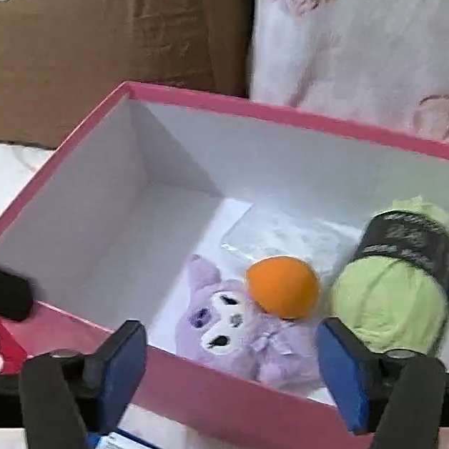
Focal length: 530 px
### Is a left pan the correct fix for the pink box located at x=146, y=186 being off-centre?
yes

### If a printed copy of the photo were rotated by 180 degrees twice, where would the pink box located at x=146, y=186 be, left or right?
left

